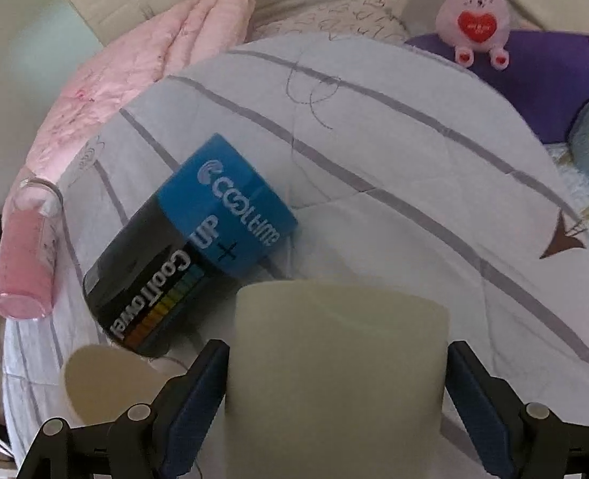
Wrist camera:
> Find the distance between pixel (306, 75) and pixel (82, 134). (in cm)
about 82.3 cm
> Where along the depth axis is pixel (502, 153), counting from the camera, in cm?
about 15.8 cm
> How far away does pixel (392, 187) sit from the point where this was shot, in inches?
about 6.8 in
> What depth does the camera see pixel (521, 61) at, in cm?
about 36.0 cm
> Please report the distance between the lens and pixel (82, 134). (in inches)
about 30.1 in
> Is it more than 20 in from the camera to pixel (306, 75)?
nope
